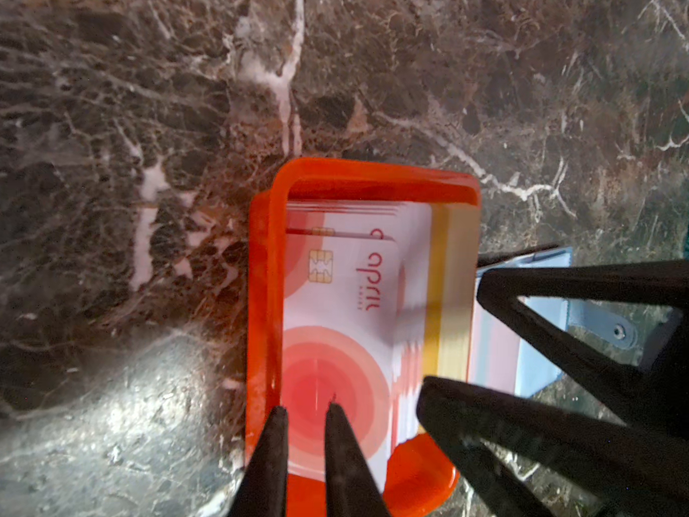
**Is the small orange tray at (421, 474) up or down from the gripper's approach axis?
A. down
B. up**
A

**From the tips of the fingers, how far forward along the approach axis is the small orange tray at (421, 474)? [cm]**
2.5 cm

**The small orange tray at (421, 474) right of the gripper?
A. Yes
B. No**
A

